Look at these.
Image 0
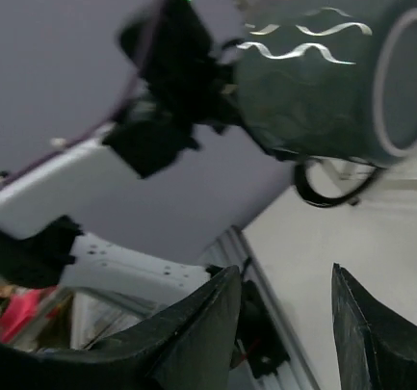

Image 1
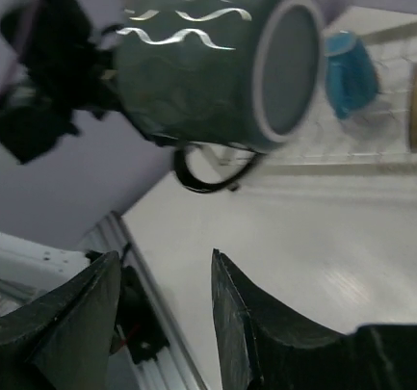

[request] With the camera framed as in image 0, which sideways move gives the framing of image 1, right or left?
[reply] Right.
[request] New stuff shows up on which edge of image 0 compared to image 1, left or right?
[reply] Left.
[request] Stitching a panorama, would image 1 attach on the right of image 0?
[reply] Yes.
